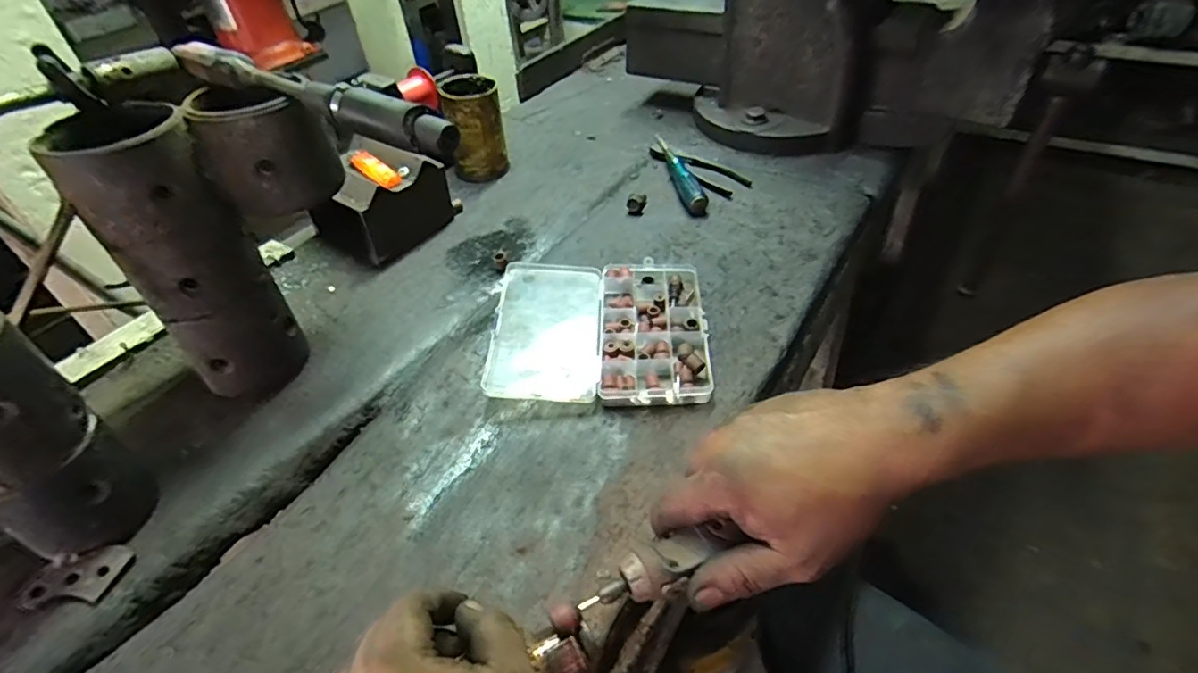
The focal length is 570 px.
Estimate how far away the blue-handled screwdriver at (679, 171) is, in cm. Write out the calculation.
Opposite edges: (657, 135), (695, 217)
Real span across the line of sight ≈ 11.9 cm
Span in the image = √((695 − 657)² + (217 − 135)²) = 90 px
Depth = focal length × real span / span in the image = 570 × 11.9 / 90 = 75.4 cm
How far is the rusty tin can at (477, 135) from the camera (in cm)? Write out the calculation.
Opposite edges: (463, 73), (485, 182)
Real span across the line of sight ≈ 14.8 cm
Span in the image = √((485 − 463)² + (182 − 73)²) = 111 px
Depth = focal length × real span / span in the image = 570 × 14.8 / 111 = 76.0 cm
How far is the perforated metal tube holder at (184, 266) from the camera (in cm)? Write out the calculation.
Opposite edges: (83, 113), (282, 386)
Real span across the line of sight ≈ 27.2 cm
Span in the image = √((282 − 83)² + (386 − 113)²) = 338 px
Depth = focal length × real span / span in the image = 570 × 27.2 / 338 = 45.9 cm
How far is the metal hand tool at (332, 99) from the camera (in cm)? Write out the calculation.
Opposite edges: (171, 52), (460, 140)
Real span across the line of sight ≈ 20.9 cm
Span in the image = √((460 − 171)² + (140 − 52)²) = 302 px
Depth = focal length × real span / span in the image = 570 × 20.9 / 302 = 39.4 cm
